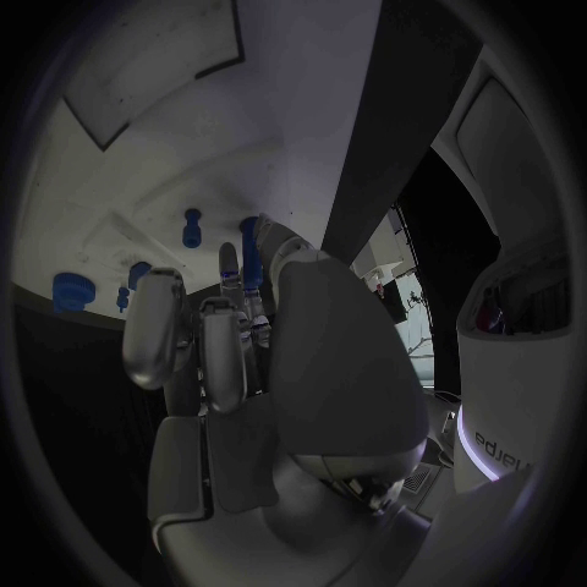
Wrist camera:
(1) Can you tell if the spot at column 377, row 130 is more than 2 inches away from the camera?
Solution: Yes
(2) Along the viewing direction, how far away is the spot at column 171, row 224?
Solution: 4.1 inches
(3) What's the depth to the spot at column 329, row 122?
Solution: 3.1 inches
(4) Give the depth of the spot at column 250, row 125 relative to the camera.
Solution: 2.7 inches
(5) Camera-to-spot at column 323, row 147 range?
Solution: 3.7 inches
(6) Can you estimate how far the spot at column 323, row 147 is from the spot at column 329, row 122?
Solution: 0.6 inches
